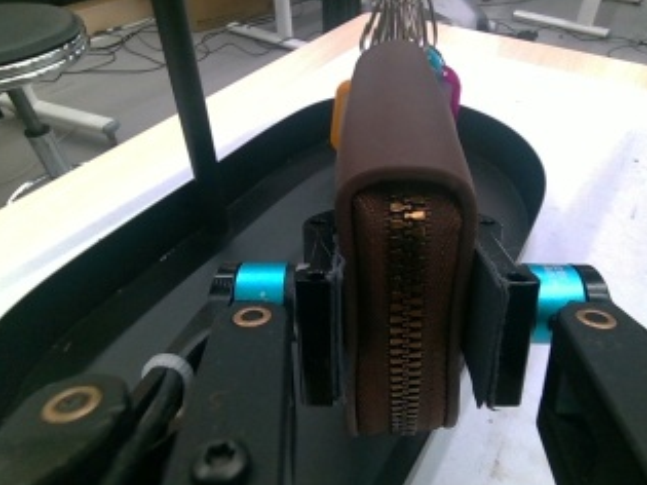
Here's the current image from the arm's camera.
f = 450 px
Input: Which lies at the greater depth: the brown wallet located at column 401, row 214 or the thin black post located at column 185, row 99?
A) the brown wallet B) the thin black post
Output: B
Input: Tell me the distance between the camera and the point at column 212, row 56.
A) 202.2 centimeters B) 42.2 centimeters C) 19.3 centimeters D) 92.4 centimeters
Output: A
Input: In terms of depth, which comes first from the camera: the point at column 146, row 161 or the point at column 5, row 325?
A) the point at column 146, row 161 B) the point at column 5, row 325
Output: B
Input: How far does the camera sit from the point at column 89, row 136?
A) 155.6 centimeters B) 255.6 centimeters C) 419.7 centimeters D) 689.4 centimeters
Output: A
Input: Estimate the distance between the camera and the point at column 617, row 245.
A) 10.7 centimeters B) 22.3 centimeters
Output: B
